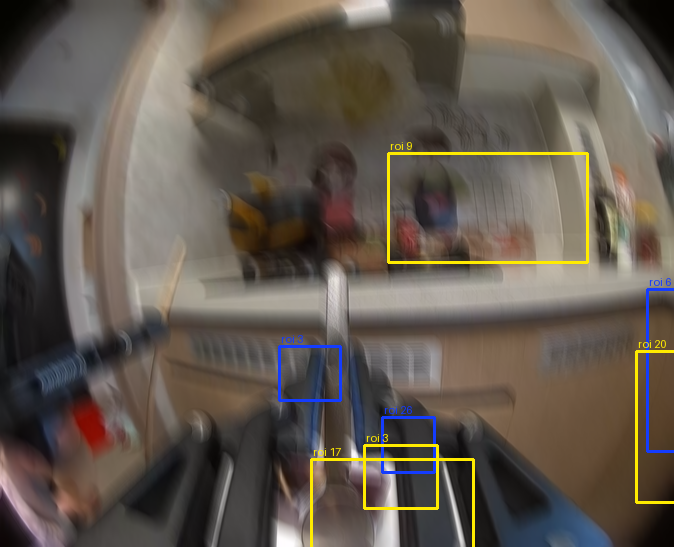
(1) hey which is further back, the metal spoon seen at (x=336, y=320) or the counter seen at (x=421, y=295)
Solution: That would be the counter.
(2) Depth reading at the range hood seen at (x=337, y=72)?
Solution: Roughly 60.7cm from the viewpoint.
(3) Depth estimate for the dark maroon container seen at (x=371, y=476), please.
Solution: The depth is 27.0cm.
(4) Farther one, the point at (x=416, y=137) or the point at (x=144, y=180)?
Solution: The point at (x=416, y=137) is deeper.
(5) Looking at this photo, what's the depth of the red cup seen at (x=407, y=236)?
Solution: 85.9cm from the camera.
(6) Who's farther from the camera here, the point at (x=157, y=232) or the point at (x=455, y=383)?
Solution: My answer is the point at (x=157, y=232).
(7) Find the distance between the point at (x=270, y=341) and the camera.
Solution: Around 50.2cm.
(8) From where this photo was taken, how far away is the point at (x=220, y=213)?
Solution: Estimated at 99.7cm.
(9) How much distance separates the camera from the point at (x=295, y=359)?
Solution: It's roughly 48.8cm from the lens.
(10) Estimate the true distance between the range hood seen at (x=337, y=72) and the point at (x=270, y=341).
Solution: My estimate is 79.8cm.
